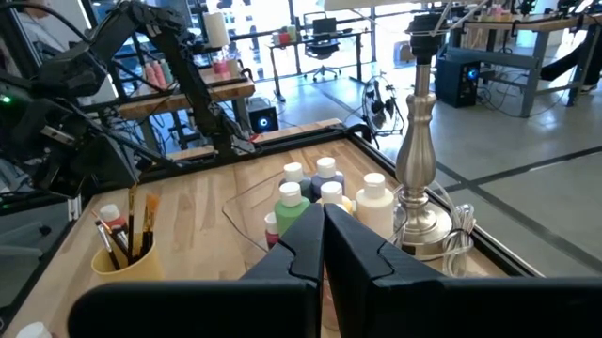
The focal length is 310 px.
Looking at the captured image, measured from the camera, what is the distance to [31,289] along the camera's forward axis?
0.523 meters

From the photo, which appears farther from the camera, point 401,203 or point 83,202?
point 83,202

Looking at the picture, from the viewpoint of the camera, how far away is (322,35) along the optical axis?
12.446 feet

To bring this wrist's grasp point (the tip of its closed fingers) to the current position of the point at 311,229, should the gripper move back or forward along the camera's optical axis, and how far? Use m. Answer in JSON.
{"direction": "back", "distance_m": 0.026}

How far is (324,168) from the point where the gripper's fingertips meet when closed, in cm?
33.4

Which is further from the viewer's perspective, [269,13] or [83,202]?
[269,13]

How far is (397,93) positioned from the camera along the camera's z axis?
10.861ft

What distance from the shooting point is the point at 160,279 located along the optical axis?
44.5 centimetres

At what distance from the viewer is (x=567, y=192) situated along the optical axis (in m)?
1.862

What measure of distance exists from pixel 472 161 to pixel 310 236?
258.8cm

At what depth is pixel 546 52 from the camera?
2803 millimetres

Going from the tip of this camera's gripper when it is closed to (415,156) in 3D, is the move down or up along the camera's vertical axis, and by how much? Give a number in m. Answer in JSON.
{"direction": "up", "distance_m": 0.035}

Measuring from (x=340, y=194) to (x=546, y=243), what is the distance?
5.531 feet

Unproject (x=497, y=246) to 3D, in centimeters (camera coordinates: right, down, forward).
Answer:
(29.9, 11.9, 46.1)

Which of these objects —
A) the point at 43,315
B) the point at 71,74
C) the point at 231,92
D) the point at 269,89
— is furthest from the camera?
the point at 269,89

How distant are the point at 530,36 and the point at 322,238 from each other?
3770 millimetres

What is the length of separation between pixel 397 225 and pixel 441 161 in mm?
2116

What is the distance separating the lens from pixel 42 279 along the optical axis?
0.541 metres

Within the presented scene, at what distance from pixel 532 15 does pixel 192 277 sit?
11.762 ft

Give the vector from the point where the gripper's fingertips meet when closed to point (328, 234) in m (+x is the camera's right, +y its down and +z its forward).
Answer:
(-0.002, 0.001, -0.018)

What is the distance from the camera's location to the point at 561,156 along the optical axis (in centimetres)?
222.3

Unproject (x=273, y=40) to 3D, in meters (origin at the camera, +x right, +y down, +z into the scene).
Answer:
(-0.324, -1.550, 3.726)

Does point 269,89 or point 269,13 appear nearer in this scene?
point 269,13

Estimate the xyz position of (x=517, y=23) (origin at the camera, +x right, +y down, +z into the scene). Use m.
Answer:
(1.856, -1.236, 2.582)

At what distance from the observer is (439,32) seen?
0.384 meters

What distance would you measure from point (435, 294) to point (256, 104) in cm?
265.2

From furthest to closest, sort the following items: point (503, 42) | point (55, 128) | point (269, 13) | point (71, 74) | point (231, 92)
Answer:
point (269, 13) → point (503, 42) → point (231, 92) → point (71, 74) → point (55, 128)
